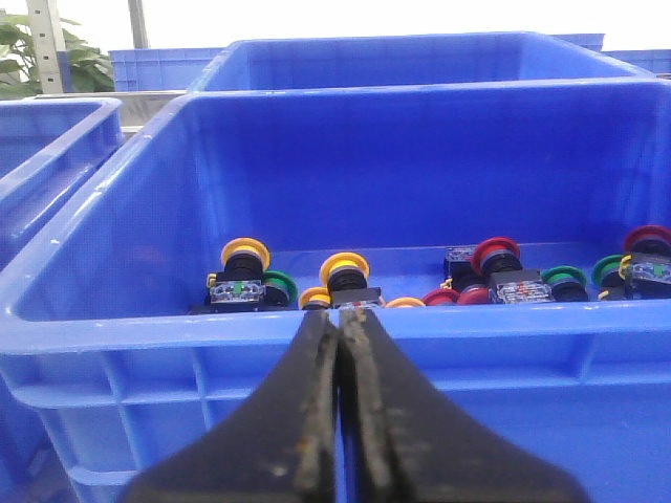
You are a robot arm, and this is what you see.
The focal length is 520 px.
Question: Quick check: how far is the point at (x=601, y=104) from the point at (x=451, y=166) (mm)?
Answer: approx. 131 millimetres

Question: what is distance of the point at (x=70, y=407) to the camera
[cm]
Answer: approx. 18.0 centimetres

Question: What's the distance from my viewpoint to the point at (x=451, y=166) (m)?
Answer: approx. 0.453 metres

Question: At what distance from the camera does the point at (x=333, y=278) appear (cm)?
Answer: approx. 36.5 centimetres

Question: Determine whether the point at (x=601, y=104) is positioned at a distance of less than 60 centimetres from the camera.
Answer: yes

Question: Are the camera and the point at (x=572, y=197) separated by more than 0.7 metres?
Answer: no

